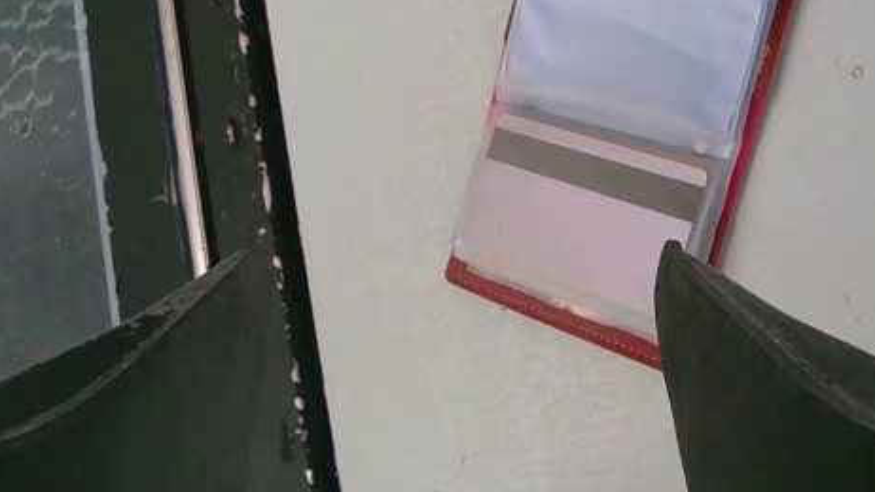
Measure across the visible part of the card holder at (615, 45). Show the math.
Physical span ≈ 10.1 cm
Opposite edges: (510, 17), (769, 88)
Span in the image = √((769 − 510)² + (88 − 17)²) = 269 px
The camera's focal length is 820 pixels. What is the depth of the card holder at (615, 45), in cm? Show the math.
Depth = focal length × physical span ÷ span in the image = 820 × 10.1 ÷ 269 = 30.8 cm
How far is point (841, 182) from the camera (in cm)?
26.9
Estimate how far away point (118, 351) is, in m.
0.095
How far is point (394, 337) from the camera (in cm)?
35.9
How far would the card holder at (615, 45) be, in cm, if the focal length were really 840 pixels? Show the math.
Depth = focal length × physical span ÷ span in the image = 840 × 10.1 ÷ 269 = 31.5 cm
